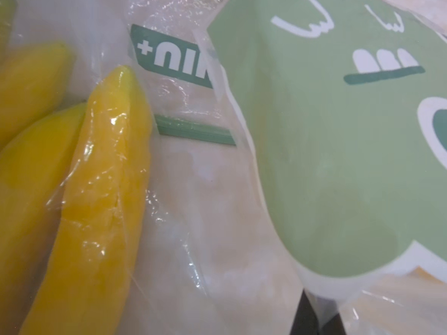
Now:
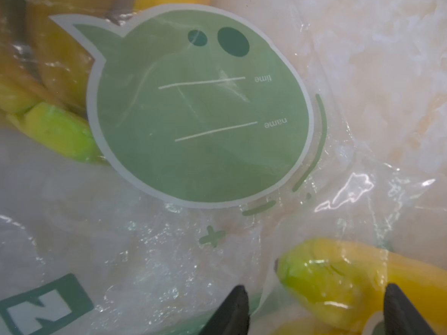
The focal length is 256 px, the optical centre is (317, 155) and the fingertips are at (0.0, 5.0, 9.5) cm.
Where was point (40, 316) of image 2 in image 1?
[207, 70]
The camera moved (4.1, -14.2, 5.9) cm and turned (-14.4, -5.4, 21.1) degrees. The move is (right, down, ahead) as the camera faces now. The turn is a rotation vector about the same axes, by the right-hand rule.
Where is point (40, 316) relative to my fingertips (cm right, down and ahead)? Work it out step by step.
Same point in image 1: (207, 70)
Lens distortion: small
Without the rotation = (207, 70) rotated by (14.4, 5.4, -21.1) degrees = (189, 44)
Parallax in y = 44 - 316 = -272 px
Pixels from centre = 44 - 155 = -111 px
Depth = (focal length * move down - pixels from centre * move ahead) / parallax = (256 * (-14.2) - (-111) * 5.9) / (-272) = (-3635.2 - (-654.9)) / (-272) = -2980.3 / (-272) = 11.0 cm
Right of the camera: about -11.9 cm
Down from the camera: about 6.5 cm
From the fingertips = (right, down, depth) - fingertips = (-11.9, 6.5, 11.0) - (0.0, 5.0, 9.5) = (-11.9, 1.5, 1.5) cm
If I closed now, would that point be between the fingertips? no
